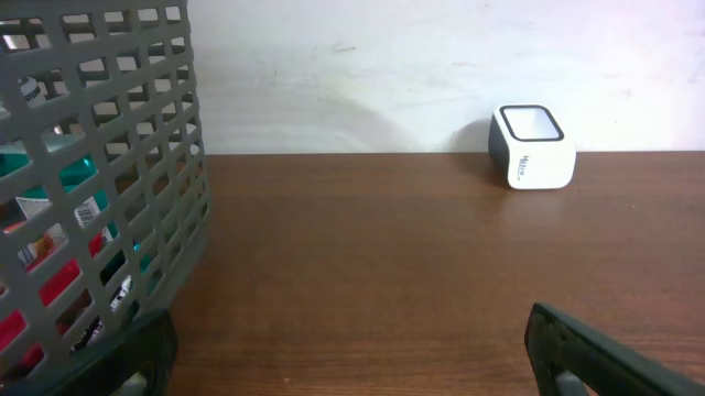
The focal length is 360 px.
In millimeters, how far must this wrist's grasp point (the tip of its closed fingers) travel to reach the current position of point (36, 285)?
170

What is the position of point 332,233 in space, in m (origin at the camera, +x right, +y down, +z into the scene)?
(-0.026, 0.041, 0.423)

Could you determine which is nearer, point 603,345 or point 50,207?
point 603,345

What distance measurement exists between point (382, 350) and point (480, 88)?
0.456m

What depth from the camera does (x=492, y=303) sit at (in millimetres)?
324

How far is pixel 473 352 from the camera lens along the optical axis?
27.9 cm

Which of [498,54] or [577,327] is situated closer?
[577,327]

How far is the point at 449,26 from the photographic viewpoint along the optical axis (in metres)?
0.532

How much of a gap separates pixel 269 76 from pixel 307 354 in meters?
0.456

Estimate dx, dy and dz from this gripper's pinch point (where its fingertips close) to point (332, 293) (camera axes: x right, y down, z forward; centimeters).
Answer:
(-2.0, 5.6, 24.5)

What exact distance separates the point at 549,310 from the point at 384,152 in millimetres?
568

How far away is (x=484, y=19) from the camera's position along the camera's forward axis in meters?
0.523

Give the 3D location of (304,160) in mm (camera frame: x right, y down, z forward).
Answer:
(-84, -67, 614)

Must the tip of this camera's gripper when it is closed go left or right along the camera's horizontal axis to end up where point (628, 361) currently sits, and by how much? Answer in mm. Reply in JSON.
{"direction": "right", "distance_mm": 50}

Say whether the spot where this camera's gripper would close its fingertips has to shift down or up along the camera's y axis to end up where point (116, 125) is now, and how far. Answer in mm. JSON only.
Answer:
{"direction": "up", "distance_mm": 79}

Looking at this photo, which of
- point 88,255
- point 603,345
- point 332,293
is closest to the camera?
point 603,345

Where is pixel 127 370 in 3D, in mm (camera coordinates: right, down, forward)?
(-49, 37, 76)

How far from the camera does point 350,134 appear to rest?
63.2 centimetres

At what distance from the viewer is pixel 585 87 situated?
0.565 metres

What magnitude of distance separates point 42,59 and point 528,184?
1.675 feet

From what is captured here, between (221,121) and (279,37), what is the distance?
0.181 metres

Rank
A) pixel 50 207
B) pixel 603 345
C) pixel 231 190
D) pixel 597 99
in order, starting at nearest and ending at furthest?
pixel 603 345, pixel 50 207, pixel 231 190, pixel 597 99

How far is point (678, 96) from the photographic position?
22.13 inches

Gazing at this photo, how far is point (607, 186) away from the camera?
1.660ft

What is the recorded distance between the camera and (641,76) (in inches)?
21.66

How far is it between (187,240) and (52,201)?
0.572 feet

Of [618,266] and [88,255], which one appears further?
[618,266]
